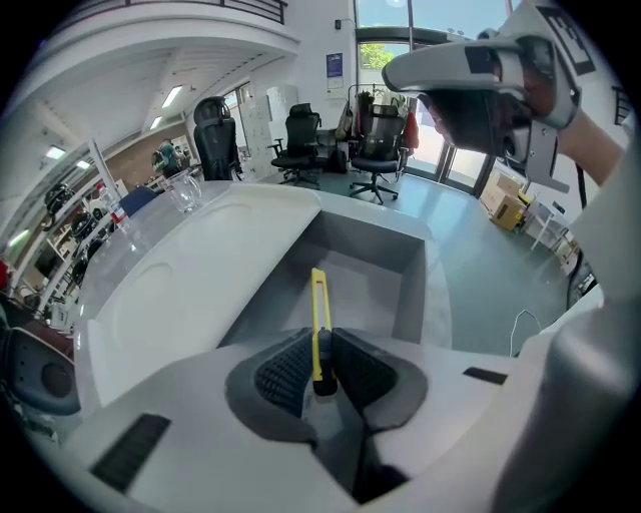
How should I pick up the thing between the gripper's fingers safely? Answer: Hold it by its handle body and keep your fingers away from the end where a blade could come out.
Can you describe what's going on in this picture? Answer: A robotic gripper holds a slim tool over a pale table with a recessed grey compartment, in a bright workspace with office chairs and glass doors in the background.
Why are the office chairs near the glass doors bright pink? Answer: They aren't pink; those office chairs are black.
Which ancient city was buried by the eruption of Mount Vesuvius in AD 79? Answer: Pompeii
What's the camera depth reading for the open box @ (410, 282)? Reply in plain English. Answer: Approximately 13.0 centimetres.
